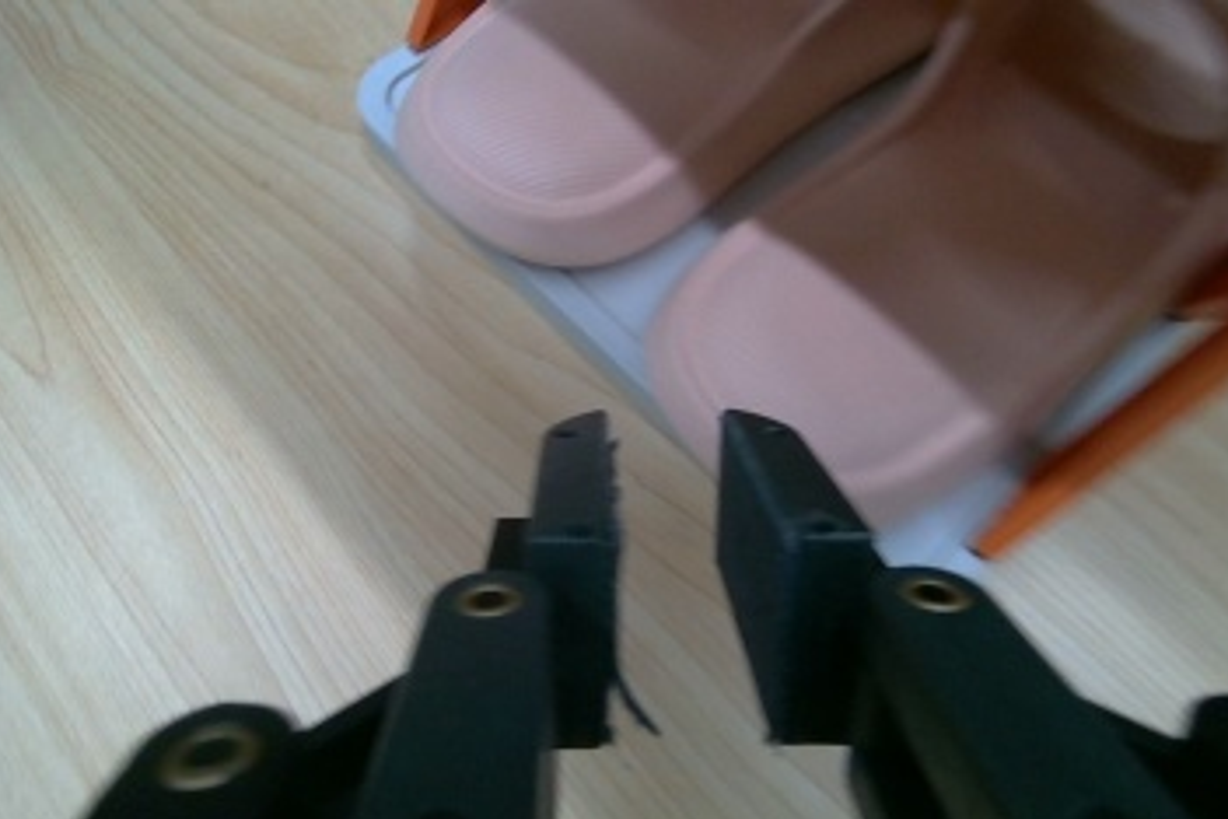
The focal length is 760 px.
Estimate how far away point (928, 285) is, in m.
0.205
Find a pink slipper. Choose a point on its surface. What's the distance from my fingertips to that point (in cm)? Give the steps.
Where the fingertips would meet: pixel (660, 463), depth ≈ 11.2 cm
Pink slipper: pixel (897, 313), depth ≈ 20.1 cm
Ahead = object depth - fingertip depth = 20.1 - 11.2 = 8.9 cm
Right of the fingertips ≈ 7.0 cm
Down from the fingertips ≈ -3.5 cm
Distance = √(ahead² + right² + down²) = √(8.9² + 7.0² + (-3.5)²) = 11.9 cm
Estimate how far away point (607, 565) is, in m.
0.078
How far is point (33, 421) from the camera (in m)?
0.211
